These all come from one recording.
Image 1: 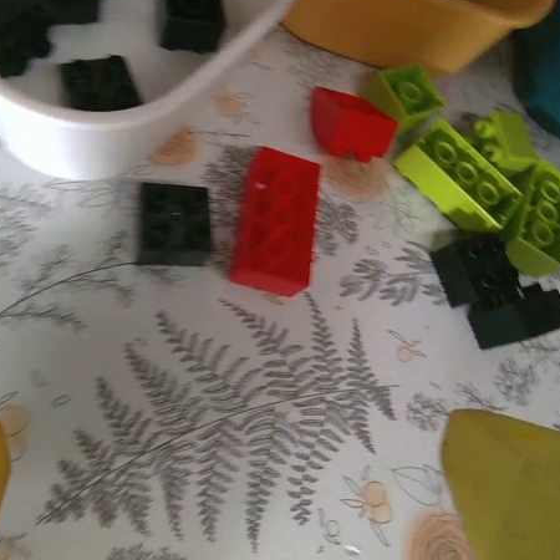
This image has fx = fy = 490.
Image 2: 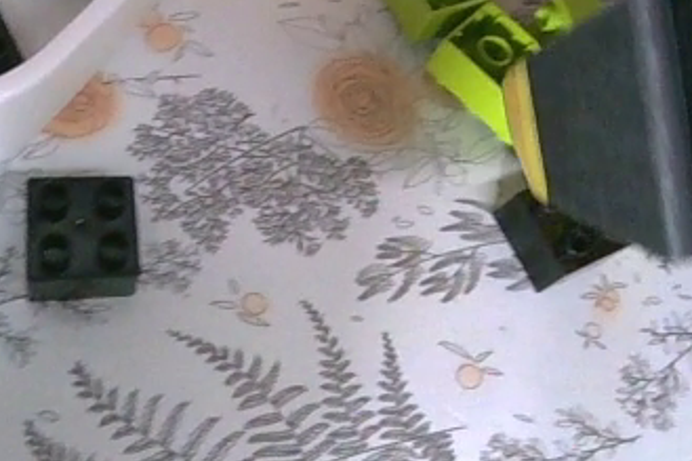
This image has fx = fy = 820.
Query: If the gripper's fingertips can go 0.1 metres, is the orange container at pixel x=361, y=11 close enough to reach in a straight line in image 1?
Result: No.
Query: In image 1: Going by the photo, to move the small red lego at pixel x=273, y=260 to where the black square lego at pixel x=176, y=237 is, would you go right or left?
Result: Left.
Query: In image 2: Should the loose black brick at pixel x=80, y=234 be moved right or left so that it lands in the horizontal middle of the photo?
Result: Right.
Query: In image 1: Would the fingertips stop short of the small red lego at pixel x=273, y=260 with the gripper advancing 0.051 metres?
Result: Yes.
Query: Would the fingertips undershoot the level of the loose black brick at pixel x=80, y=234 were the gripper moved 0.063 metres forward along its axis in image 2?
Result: Yes.
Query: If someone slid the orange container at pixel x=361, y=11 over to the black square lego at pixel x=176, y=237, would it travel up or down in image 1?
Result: Down.
